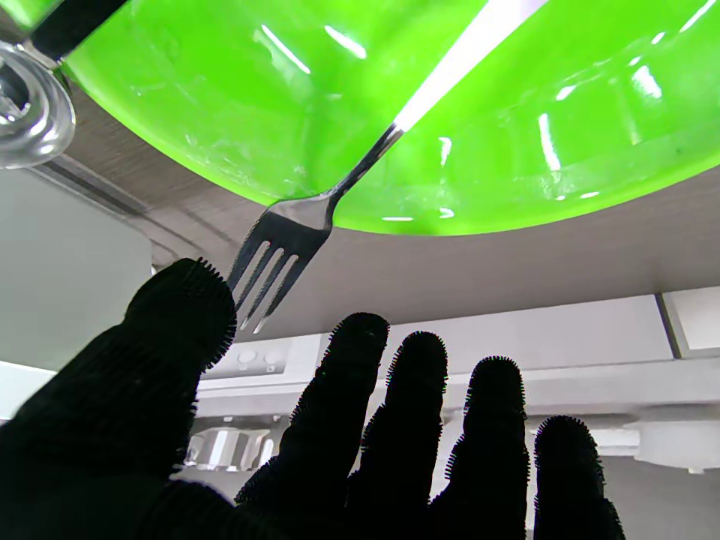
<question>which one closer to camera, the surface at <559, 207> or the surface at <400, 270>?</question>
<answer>The surface at <559, 207></answer>
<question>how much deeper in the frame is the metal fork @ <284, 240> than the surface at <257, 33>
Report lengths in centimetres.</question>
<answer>2.8 cm</answer>
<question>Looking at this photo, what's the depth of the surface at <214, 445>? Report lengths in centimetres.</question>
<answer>43.3 cm</answer>
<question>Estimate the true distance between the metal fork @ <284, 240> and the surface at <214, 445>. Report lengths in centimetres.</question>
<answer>37.4 cm</answer>
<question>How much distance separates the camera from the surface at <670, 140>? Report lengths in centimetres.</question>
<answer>11.3 cm</answer>
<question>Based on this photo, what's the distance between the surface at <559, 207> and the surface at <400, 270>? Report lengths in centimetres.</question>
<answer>17.7 cm</answer>
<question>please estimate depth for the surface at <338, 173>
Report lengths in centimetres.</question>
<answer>13.5 cm</answer>
